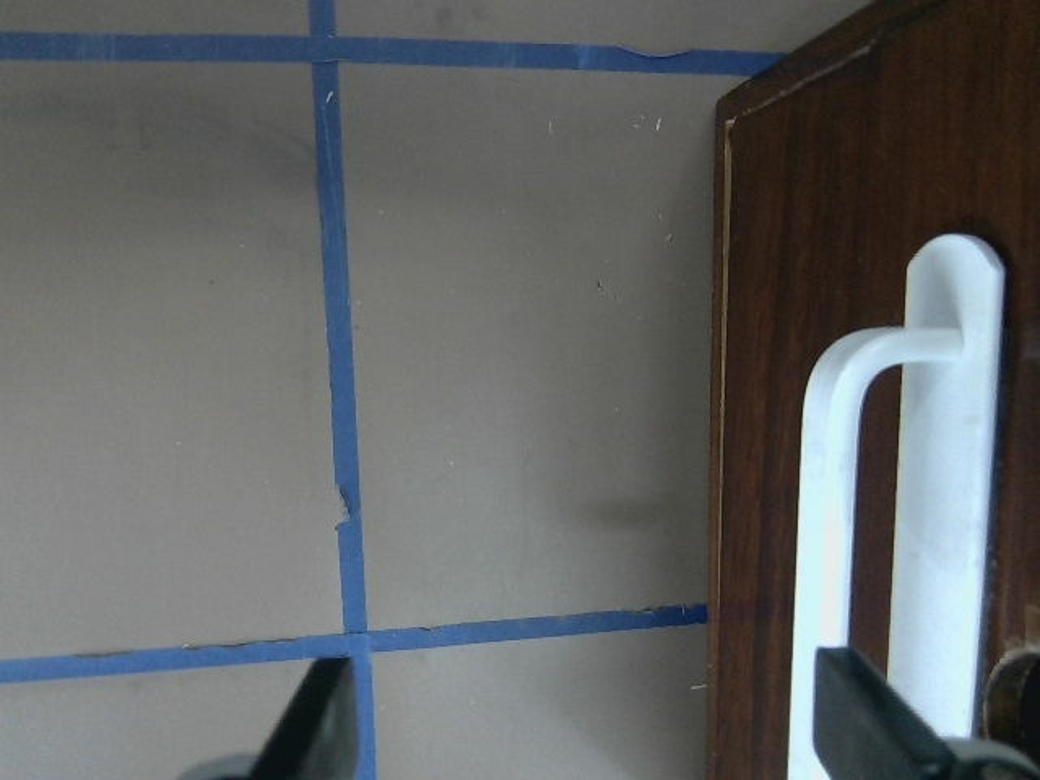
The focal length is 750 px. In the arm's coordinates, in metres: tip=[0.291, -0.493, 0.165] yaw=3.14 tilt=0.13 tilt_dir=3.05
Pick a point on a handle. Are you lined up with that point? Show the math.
Handle: pixel (948, 342)
Where the gripper would land: (502, 485)
Gap right in the image ≈ 0.083 m
Gap up in the image ≈ 0.067 m
Image right, in the arm's axes = (cos(yaw), sin(yaw)) = (cos(3.14), sin(3.14)) = (-1.000, 0.002)
Image up, in the arm's axes = (-sin(yaw), cos(yaw)) = (-0.002, -1.000)
Move = gap right × image right + gap up × image up = 0.083 × (-1.000, 0.002) + 0.067 × (-0.002, -1.000) = (-0.083, -0.067) m
New position = tip + move = (0.291, -0.493) + (-0.083, -0.067) = (0.208, -0.560) m
Distance to move = √((-0.083)² + (-0.067)²) = 0.107 m
Lined up (within 0.02 m)? 0.107 ≥ 0.02, so no
